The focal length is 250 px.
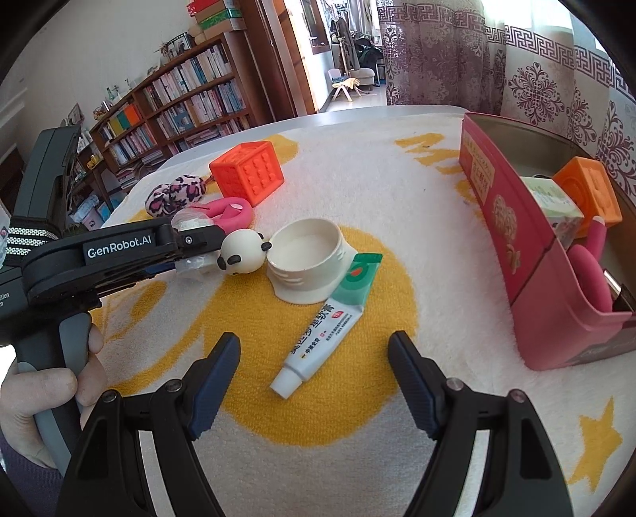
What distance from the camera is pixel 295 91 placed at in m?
1.259

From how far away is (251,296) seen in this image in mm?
163

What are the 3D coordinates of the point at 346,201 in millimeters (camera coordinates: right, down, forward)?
(29, -62, 208)

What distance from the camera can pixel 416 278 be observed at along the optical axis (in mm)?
142

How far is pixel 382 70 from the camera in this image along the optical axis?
2.958 metres

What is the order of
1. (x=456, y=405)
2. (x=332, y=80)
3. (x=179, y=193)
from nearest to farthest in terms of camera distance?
(x=456, y=405), (x=179, y=193), (x=332, y=80)

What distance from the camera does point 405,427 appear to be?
91 mm

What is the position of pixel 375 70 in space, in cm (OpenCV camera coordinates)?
(101.5, -327.4, 287.4)

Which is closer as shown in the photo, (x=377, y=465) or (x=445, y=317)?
(x=377, y=465)

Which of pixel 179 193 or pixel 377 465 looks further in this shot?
pixel 179 193

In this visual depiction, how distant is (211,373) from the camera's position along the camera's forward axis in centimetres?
8.1

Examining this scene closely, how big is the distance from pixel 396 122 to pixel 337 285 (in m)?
0.323

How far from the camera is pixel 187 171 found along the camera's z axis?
1.279ft

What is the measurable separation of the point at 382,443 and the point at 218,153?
19.27 inches

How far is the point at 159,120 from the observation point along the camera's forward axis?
1214 millimetres

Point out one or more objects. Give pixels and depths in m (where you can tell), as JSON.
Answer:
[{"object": "red box container", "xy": [533, 255]}, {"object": "orange block", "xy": [588, 187]}, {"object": "white-and-yellow towel", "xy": [358, 418], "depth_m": 0.099}, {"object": "bookshelf", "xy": [179, 103], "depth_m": 1.120}, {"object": "white-and-green ointment tube", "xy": [326, 322], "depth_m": 0.129}]

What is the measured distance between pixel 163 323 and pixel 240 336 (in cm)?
7.5

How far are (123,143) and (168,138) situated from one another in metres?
0.589
